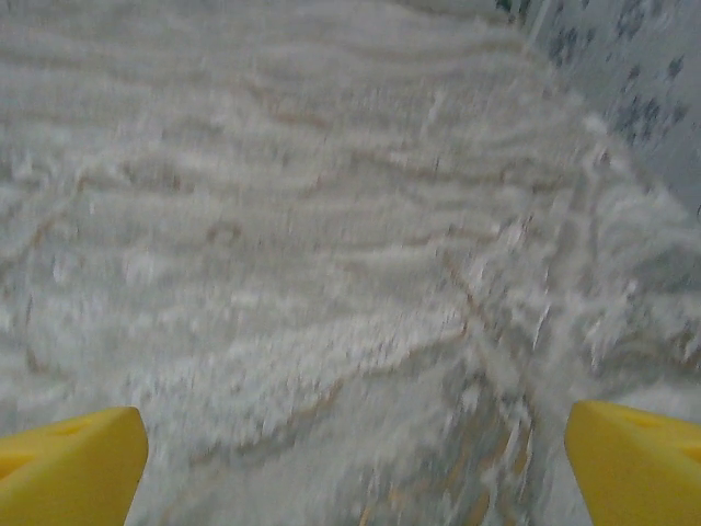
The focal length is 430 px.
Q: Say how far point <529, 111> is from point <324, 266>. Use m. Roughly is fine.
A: 0.18 meters
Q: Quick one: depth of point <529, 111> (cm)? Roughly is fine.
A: 27 centimeters
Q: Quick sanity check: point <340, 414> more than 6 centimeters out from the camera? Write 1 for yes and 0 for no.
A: 1
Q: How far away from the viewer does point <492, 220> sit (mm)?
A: 204 millimeters
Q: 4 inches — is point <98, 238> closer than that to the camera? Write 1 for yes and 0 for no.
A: 0
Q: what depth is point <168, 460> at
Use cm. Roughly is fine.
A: 13 centimeters
